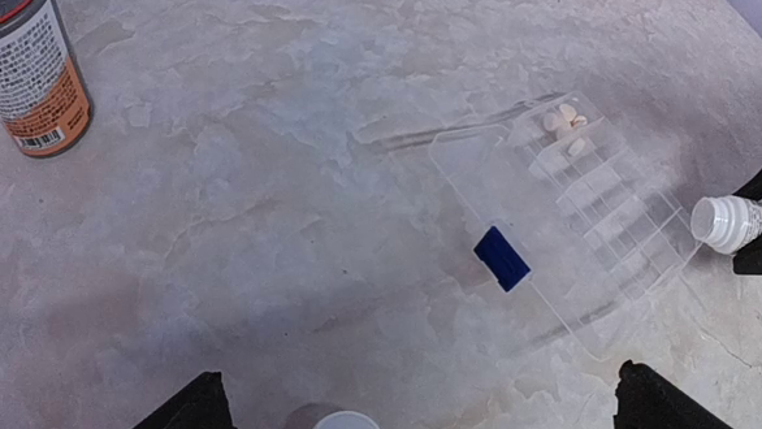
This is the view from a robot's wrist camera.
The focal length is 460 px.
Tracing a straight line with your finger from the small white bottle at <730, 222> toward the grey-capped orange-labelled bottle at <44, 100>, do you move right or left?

Left.

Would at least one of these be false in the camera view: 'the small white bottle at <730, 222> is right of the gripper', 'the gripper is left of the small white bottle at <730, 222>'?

No.

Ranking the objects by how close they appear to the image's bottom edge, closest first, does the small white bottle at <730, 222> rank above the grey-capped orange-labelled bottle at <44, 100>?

Yes.

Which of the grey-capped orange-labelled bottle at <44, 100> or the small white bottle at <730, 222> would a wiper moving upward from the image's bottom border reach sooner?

The small white bottle.

